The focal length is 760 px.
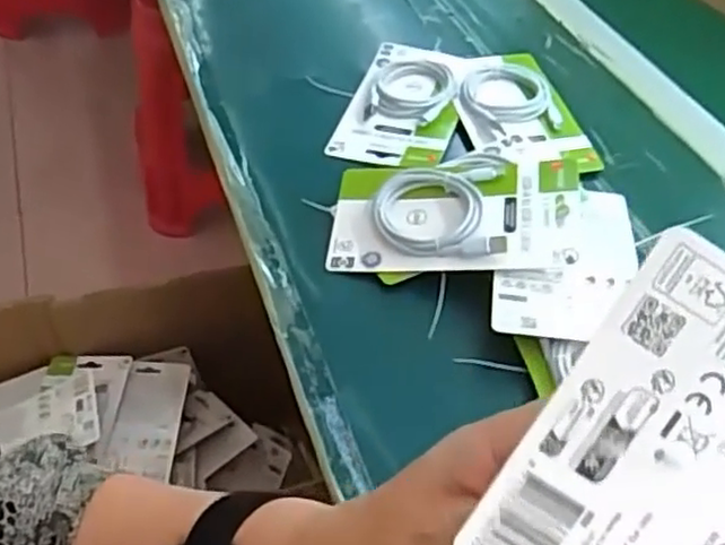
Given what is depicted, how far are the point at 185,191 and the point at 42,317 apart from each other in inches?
32.03

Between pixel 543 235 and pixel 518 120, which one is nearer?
pixel 543 235

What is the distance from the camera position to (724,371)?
18.6cm

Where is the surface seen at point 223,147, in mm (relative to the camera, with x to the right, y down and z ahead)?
(-119, -106, 644)

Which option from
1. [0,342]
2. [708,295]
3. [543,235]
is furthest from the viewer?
[0,342]

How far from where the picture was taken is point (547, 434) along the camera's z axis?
0.189m

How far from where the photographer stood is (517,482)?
190mm

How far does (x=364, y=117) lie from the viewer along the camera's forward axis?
68.1 cm

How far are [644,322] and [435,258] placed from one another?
35.3cm

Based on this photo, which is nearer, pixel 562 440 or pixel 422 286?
pixel 562 440

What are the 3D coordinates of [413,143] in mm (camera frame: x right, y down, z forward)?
(45, -113, 663)

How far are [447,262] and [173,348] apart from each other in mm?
542

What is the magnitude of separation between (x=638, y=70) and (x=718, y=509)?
0.681m

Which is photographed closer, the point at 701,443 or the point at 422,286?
the point at 701,443

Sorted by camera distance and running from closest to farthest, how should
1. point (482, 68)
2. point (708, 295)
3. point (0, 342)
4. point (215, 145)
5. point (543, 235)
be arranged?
1. point (708, 295)
2. point (543, 235)
3. point (215, 145)
4. point (482, 68)
5. point (0, 342)

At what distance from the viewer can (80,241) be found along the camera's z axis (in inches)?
90.36

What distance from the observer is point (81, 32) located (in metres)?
2.100

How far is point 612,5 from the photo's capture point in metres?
1.156

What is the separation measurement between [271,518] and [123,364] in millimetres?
699

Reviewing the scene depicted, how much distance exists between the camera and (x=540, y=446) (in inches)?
7.45

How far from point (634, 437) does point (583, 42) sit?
28.19 inches

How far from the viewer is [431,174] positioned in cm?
57.7

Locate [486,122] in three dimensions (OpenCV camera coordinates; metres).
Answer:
(0.110, -0.133, 0.674)
